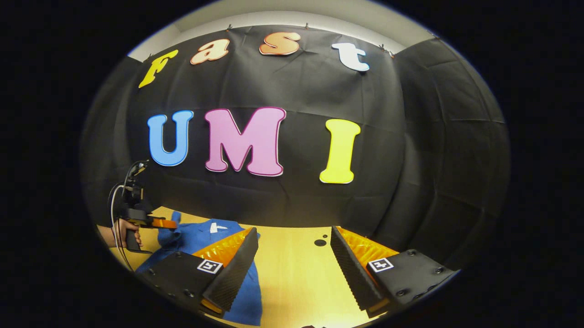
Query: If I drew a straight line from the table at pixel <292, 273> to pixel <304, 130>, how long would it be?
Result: The distance from the table at pixel <292, 273> to pixel <304, 130> is 61.9 centimetres.
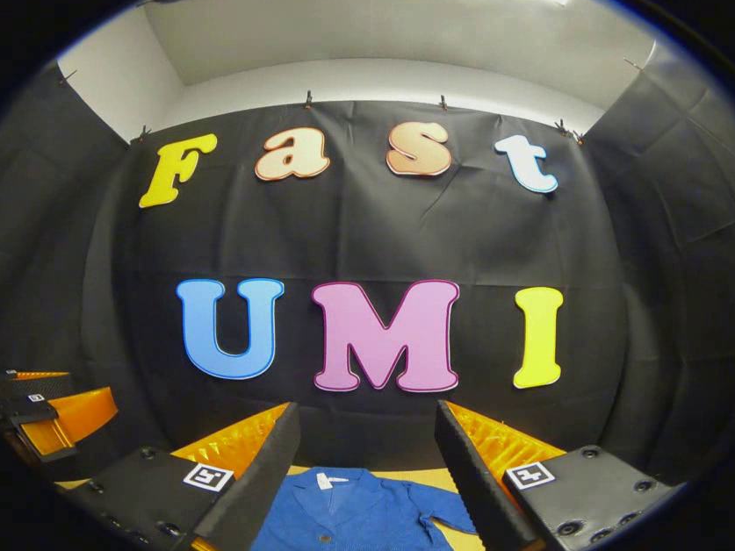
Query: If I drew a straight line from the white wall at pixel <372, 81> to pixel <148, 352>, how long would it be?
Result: The distance from the white wall at pixel <372, 81> to pixel <148, 352> is 139.2 centimetres.
